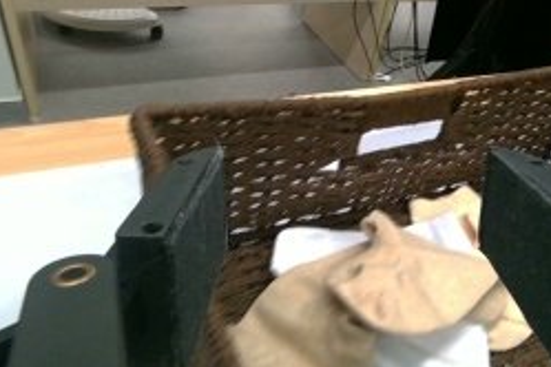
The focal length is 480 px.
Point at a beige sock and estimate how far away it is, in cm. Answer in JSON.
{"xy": [412, 284], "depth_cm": 26.5}
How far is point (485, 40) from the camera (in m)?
1.527
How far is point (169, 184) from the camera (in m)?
0.085
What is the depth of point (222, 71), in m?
1.810
